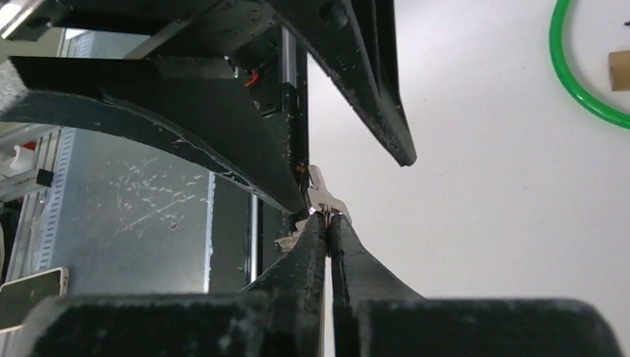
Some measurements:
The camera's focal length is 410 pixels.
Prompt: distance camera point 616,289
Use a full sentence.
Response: Looking through the camera, point 616,289 is about 12.5 in away.

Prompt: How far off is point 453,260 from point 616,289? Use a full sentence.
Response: Going straight from point 616,289 to point 453,260 covers 5.1 in.

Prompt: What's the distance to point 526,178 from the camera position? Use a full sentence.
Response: Along the camera's viewing axis, point 526,178 is 14.7 in out.

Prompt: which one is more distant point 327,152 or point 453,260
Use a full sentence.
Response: For point 327,152 versus point 453,260, the deeper object is point 327,152.

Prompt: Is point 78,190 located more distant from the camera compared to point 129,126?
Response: yes

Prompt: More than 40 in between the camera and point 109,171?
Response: no

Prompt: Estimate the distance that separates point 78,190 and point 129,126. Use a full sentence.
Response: The segment joining point 78,190 and point 129,126 has a length of 26.1 in.

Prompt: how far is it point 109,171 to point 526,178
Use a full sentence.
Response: A string stretched from point 109,171 to point 526,178 would measure 24.3 in.

